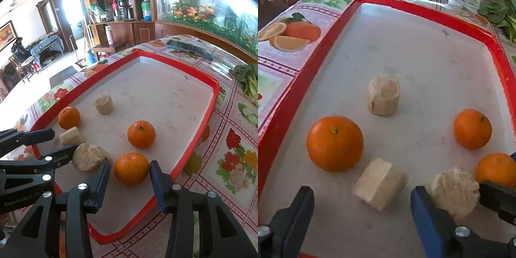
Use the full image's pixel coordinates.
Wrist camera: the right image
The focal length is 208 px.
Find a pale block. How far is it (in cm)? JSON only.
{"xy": [380, 188], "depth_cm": 11.3}
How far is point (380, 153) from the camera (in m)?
0.151
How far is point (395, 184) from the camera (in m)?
0.115
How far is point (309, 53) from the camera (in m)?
0.199
